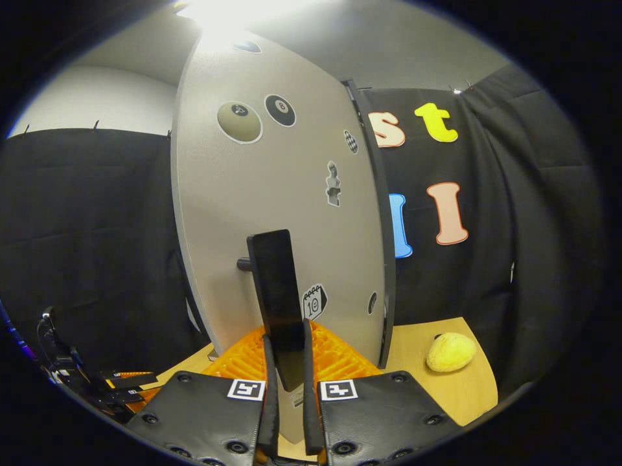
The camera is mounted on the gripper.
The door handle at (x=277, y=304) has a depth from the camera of 11 centimetres.
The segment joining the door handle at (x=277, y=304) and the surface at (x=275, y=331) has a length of 2 centimetres.
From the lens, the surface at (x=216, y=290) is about 11 centimetres away.
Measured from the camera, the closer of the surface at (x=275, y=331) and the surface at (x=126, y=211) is the surface at (x=275, y=331).
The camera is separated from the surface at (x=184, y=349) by 87 centimetres.
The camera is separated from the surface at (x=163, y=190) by 100 centimetres.
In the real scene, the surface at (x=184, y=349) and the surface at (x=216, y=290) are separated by 126 centimetres, point to point.
